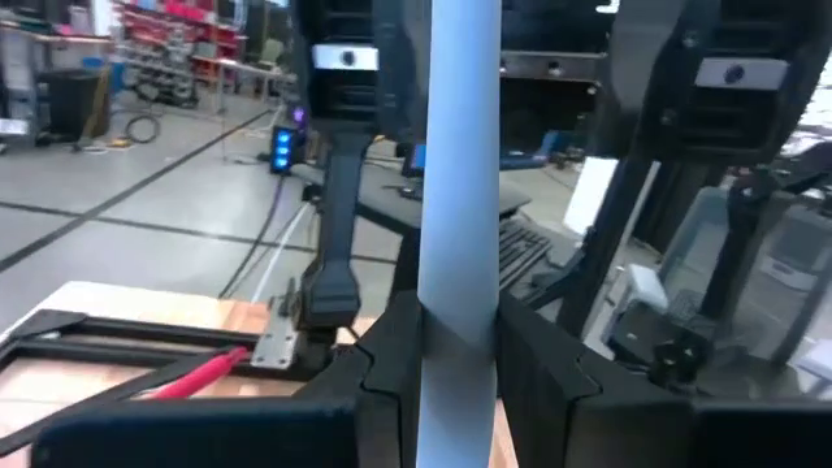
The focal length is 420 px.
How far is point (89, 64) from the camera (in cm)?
400.7
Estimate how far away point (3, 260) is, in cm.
203.6
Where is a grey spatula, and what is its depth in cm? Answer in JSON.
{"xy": [463, 155], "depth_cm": 10.0}
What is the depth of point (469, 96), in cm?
10.1
